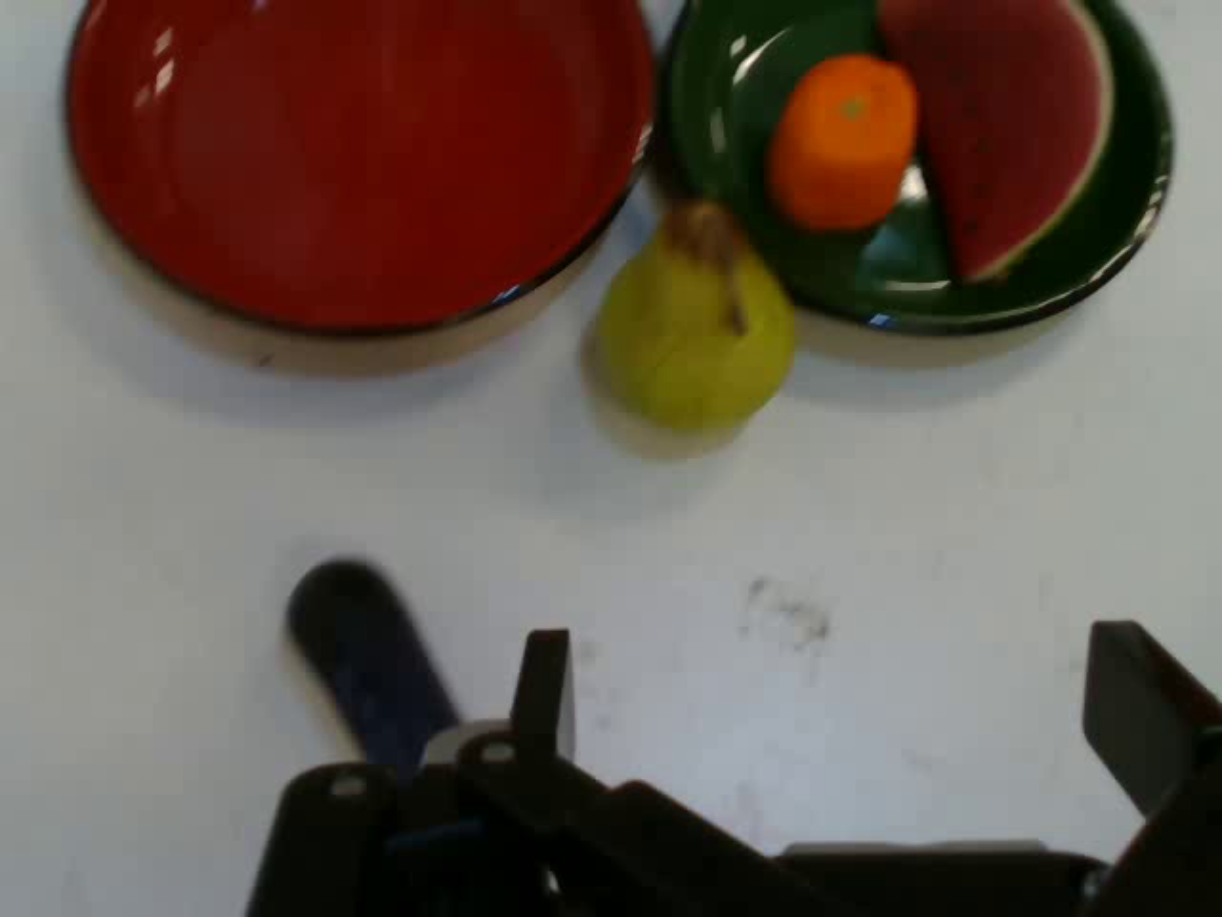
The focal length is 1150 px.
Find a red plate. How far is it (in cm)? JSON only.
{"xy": [340, 167], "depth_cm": 50.6}
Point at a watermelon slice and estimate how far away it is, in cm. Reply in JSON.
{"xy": [1012, 75], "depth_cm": 50.2}
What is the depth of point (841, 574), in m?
0.46
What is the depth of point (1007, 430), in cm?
48.5
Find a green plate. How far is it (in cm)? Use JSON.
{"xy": [739, 58], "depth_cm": 53.6}
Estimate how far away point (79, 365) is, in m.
0.47
